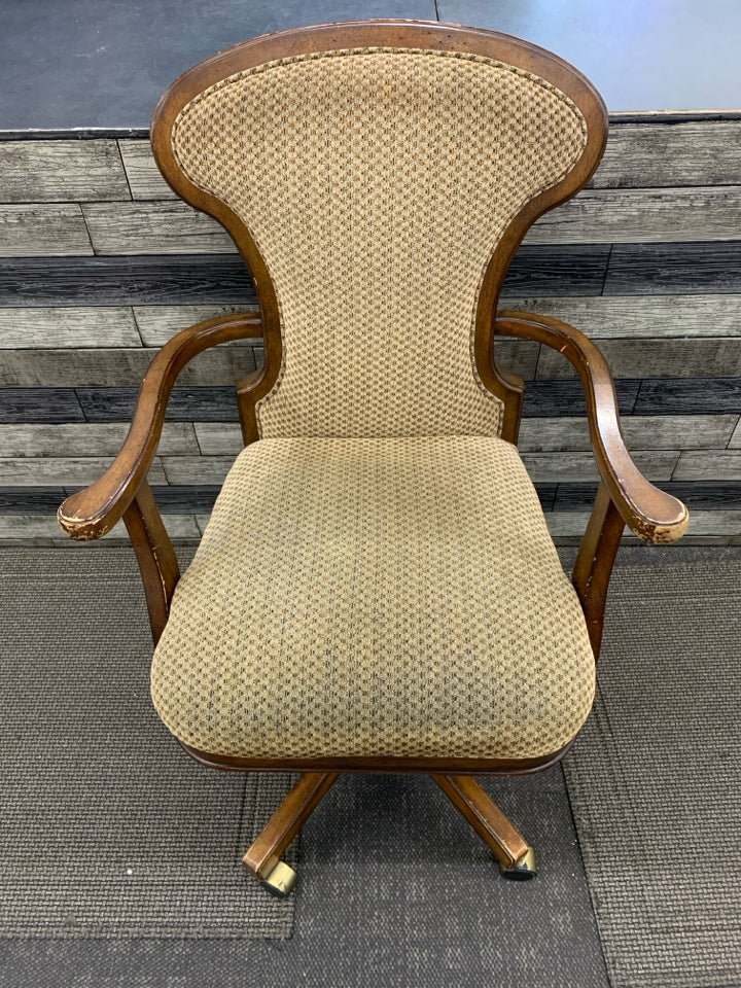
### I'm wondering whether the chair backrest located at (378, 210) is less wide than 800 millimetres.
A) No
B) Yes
B)

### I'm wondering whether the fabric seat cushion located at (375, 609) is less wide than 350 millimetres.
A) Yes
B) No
B)

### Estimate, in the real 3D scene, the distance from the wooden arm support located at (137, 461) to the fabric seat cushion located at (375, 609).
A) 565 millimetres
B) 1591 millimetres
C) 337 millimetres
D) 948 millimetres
C)

